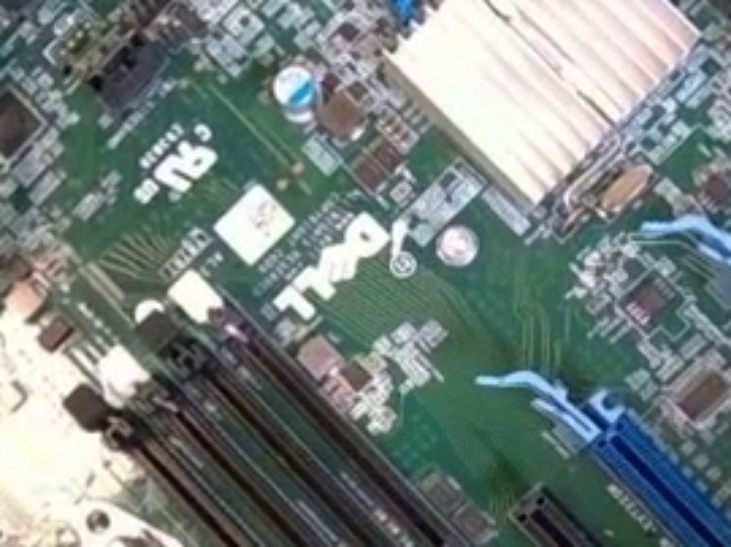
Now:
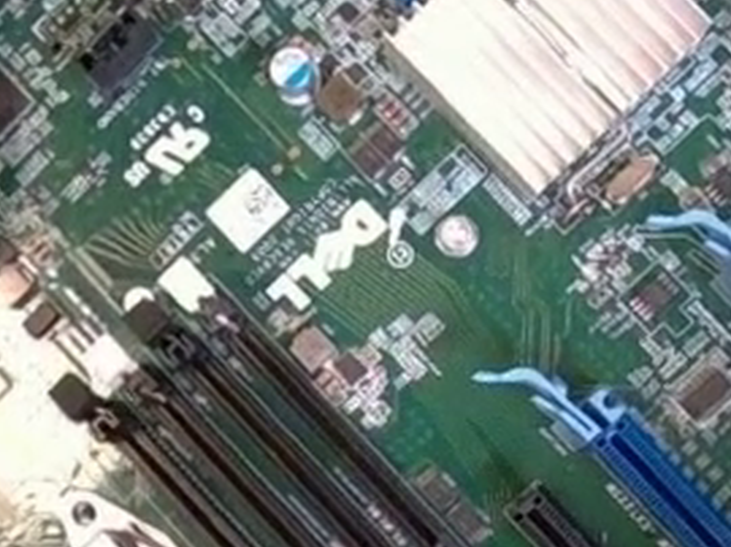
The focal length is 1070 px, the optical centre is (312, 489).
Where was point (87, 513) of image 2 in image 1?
[101, 521]
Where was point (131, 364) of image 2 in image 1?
[142, 374]
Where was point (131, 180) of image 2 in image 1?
[141, 197]
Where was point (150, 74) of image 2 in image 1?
[158, 95]
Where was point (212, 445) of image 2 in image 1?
[222, 452]
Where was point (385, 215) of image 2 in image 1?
[388, 227]
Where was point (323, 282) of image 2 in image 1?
[328, 293]
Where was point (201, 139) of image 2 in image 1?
[209, 157]
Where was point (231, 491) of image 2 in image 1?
[241, 497]
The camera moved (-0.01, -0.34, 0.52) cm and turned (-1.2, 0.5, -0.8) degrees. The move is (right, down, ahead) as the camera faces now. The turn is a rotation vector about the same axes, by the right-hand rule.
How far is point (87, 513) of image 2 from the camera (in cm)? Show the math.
Same point in image 1: (101, 521)
Lens distortion: small
Without the rotation = (101, 521) rotated by (1.2, -0.5, 0.8) degrees = (91, 496)
Parallax in y = 496 − 513 = -17 px
Pixels from centre = 496 − 489 = 7 px
Depth = (focal length × move down − pixels from centre × move ahead) / parallax = (1070 × (-0.34) − 7 × 0.52) / (-17) = (-363.8 − 3.64) / (-17) = -367.44 / (-17) = 21.6 cm
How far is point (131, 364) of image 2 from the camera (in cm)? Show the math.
Same point in image 1: (142, 374)
Lens distortion: small
Without the rotation = (142, 374) rotated by (1.2, -0.5, 0.8) degrees = (134, 349)
Parallax in y = 349 − 364 = -15 px
Pixels from centre = 349 − 489 = -140 px
Depth = (focal length × move down − pixels from centre × move ahead) / parallax = (1070 × (-0.34) − (-140) × 0.52) / (-15) = (-363.8 − (-72.8)) / (-15) = -291 / (-15) = 19.4 cm
